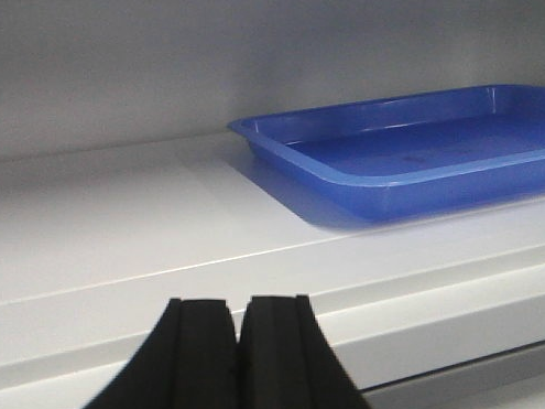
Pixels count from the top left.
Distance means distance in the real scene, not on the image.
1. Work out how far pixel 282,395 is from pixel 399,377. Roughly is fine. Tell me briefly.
Straight line: 171 millimeters.
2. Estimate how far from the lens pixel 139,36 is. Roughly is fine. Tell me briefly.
Depth: 577 millimeters.
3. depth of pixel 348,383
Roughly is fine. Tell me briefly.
That's 87 millimeters.
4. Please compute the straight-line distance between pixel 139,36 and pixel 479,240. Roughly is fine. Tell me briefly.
The distance is about 427 millimeters.
